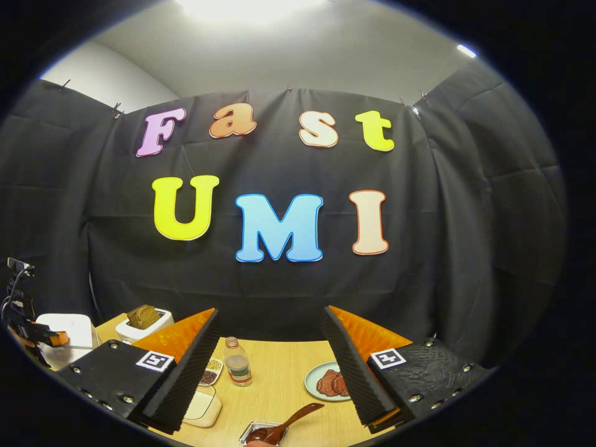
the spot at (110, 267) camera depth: 62 centimetres
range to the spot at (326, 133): 89 centimetres
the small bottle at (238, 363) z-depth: 35 centimetres
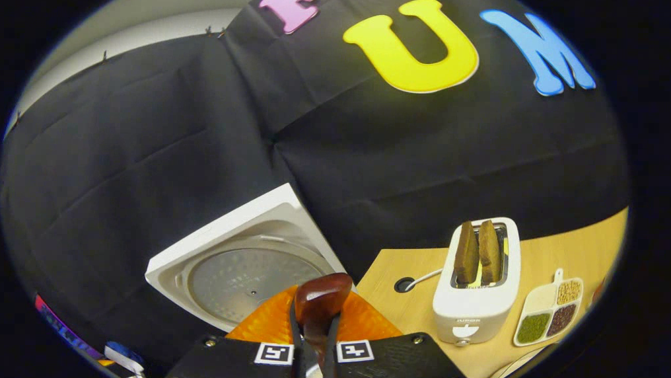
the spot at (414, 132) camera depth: 53 centimetres
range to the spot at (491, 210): 49 centimetres
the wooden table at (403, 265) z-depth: 55 centimetres
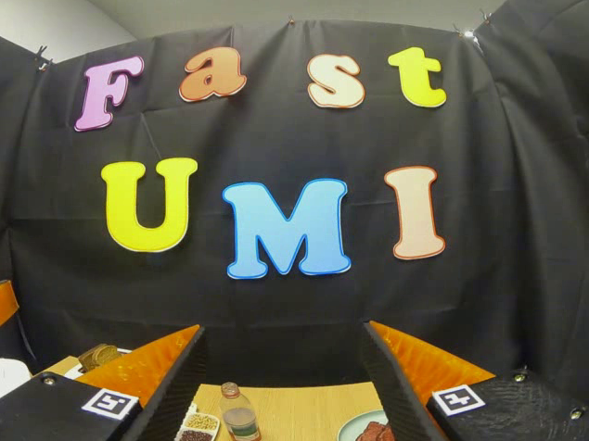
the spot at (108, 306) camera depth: 79 centimetres
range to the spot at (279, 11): 162 centimetres
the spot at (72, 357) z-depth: 73 centimetres
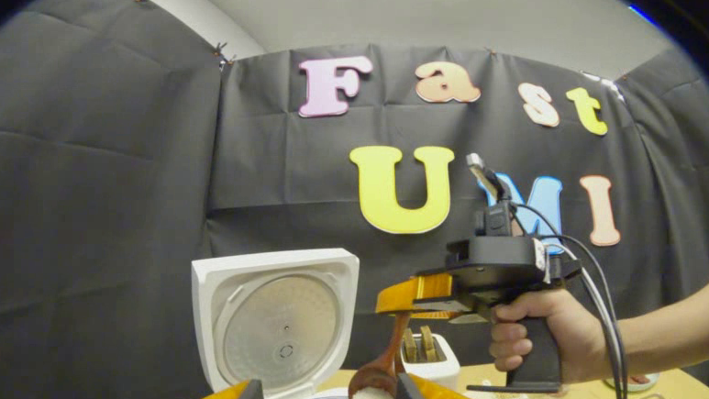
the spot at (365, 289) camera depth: 89 centimetres
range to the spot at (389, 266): 91 centimetres
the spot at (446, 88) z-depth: 104 centimetres
